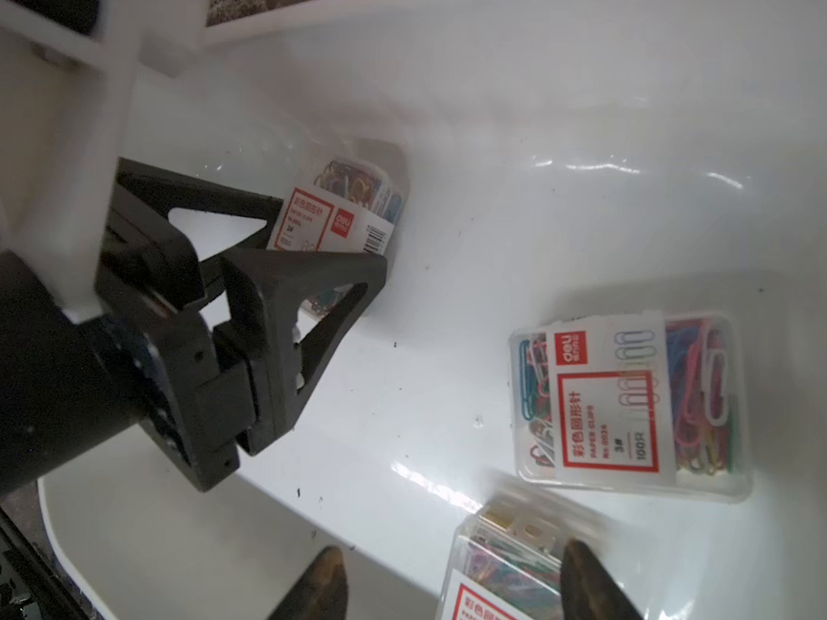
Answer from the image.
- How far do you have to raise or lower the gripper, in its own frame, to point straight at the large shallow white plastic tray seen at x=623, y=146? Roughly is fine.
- The gripper's vertical error to the large shallow white plastic tray seen at x=623, y=146, expressed in its own frame, is 8 cm up.
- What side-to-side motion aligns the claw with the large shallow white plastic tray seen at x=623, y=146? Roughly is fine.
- For the large shallow white plastic tray seen at x=623, y=146: 6 cm right.
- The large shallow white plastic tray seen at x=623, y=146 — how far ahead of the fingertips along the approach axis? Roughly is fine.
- 9 cm.
